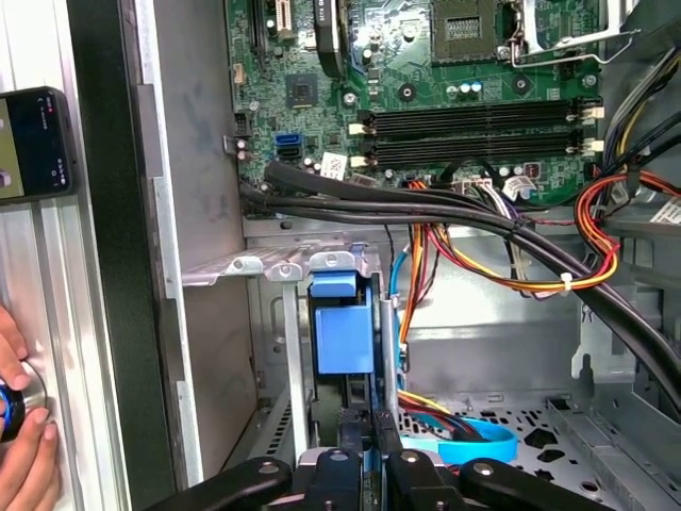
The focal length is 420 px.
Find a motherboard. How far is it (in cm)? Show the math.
Position in the image: (372, 93)
Edge pixels: (233, 102), (598, 102)
Apparent span = 598 - 233 = 365 px
Real span ≈ 24.3 cm
Distance from the camera = focal length · real span / apparent span = 420 · 24.3 / 365 = 28.0 cm
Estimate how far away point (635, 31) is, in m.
0.246
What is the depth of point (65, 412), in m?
0.358
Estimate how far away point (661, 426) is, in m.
0.234
